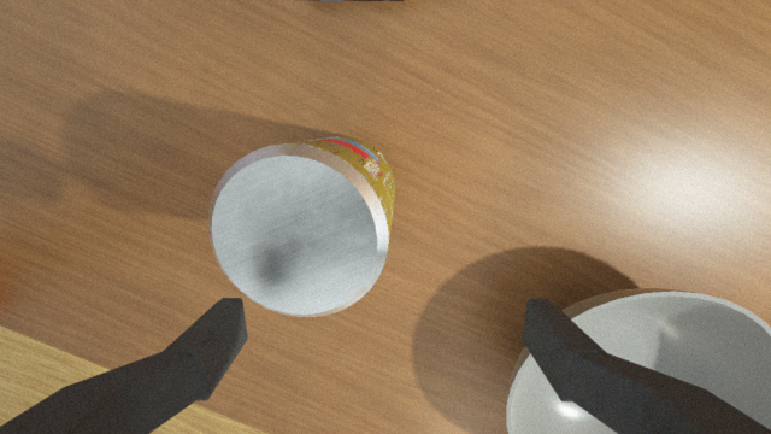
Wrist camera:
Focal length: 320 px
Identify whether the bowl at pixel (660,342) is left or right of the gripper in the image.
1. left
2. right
2. right
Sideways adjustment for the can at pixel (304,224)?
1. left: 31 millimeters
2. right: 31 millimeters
1. left: 31 millimeters
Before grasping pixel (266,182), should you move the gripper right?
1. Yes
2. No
2. No
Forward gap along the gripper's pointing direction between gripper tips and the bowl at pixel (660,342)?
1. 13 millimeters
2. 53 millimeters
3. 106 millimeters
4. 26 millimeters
3. 106 millimeters
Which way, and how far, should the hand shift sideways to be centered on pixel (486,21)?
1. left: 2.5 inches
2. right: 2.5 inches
2. right: 2.5 inches
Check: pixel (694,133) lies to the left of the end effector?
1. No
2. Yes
1. No
